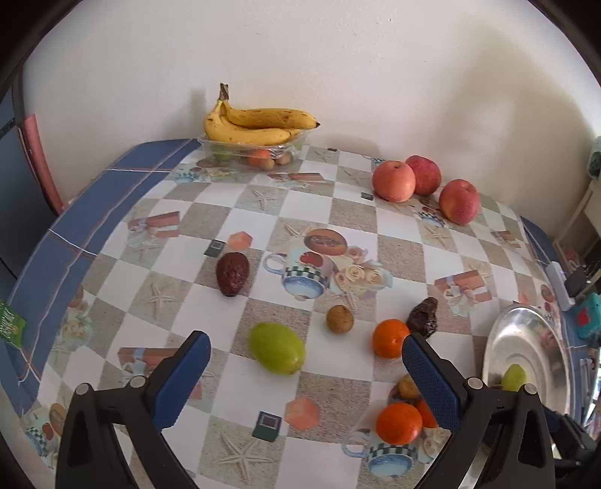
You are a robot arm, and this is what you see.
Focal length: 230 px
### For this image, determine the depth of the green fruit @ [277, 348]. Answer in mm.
169

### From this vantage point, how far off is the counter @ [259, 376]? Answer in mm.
184

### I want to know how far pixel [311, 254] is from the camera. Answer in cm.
27.1

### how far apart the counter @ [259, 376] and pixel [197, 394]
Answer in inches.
2.4

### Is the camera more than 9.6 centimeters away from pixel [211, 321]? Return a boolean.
True

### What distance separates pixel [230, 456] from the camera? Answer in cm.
13.5

